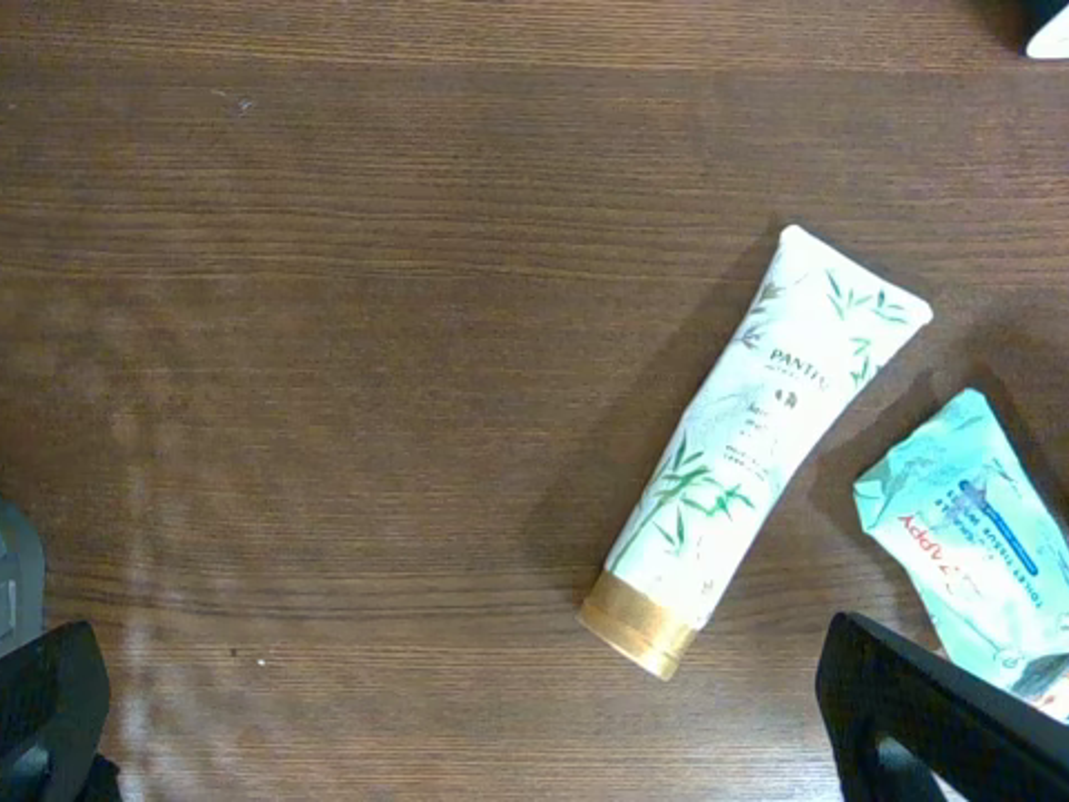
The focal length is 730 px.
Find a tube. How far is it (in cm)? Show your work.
Position in the image: (829, 324)
Edges: (630, 655), (860, 268)
Apparent span = √((860 − 630)² + (655 − 268)²) = 450 px
Physical span ≈ 20.8 cm
Depth = focal length × physical span ÷ apparent span = 730 × 20.8 ÷ 450 = 33.7 cm
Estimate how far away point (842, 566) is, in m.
0.35
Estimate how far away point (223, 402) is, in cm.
34.8
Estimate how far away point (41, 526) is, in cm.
34.5
